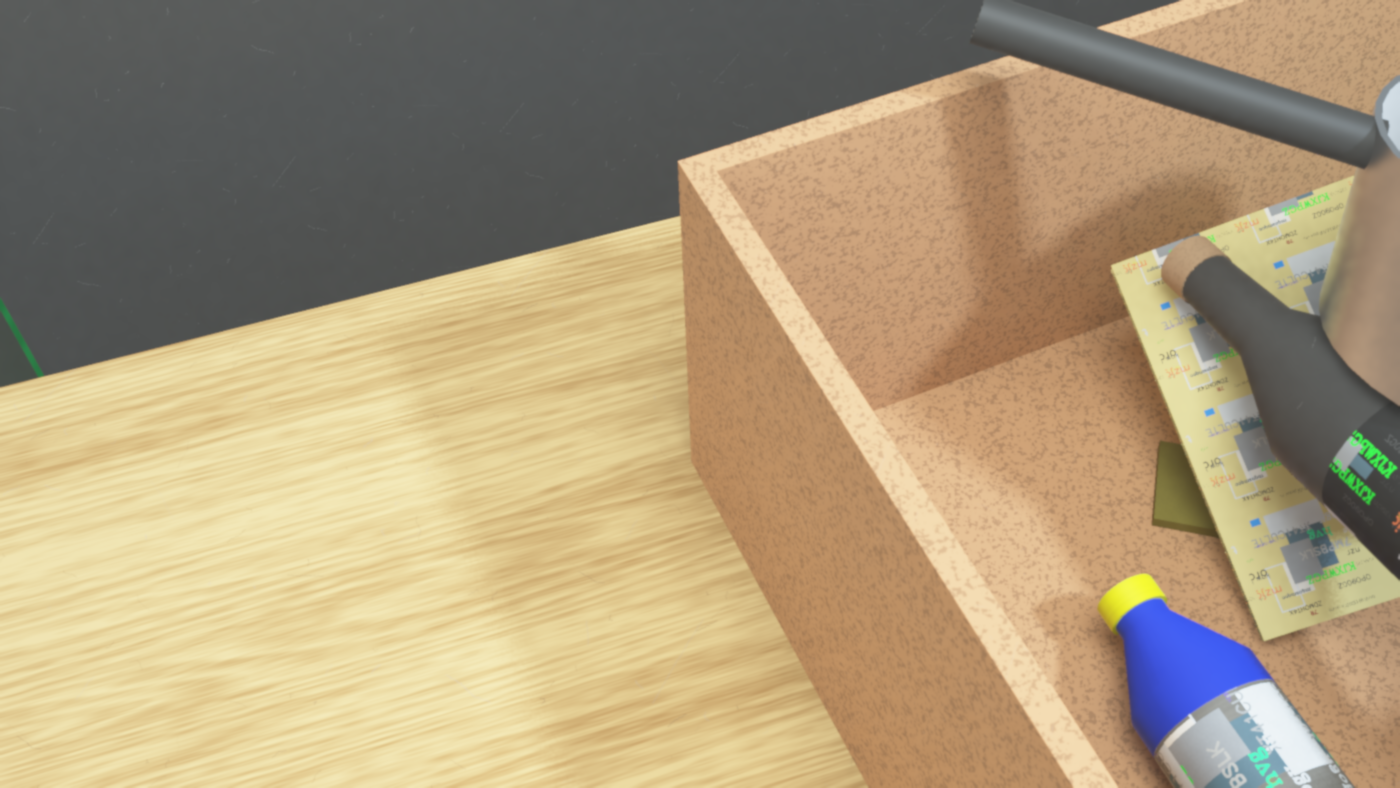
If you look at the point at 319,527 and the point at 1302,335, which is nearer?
the point at 1302,335

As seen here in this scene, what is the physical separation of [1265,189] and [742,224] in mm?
365

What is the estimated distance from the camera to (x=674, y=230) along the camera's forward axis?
3.108 feet

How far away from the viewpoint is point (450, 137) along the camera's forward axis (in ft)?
3.588

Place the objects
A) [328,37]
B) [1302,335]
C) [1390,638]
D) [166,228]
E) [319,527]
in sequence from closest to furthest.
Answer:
1. [1302,335]
2. [1390,638]
3. [319,527]
4. [328,37]
5. [166,228]

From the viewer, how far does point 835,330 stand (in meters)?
0.783

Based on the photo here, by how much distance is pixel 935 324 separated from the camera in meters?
0.816

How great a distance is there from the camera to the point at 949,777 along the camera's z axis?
0.600 metres

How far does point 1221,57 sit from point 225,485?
55.9cm

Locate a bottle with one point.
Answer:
[1209, 702]

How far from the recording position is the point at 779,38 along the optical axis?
44.21 inches

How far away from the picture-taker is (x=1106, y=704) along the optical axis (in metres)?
0.740

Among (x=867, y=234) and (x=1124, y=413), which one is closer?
(x=867, y=234)

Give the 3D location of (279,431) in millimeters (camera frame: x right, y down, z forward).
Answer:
(-233, 21, 857)

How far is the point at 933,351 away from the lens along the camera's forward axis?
834 millimetres

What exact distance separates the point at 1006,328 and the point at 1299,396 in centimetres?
20.1

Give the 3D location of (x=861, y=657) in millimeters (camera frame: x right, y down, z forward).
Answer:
(69, 112, 658)

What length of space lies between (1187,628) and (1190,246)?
191mm
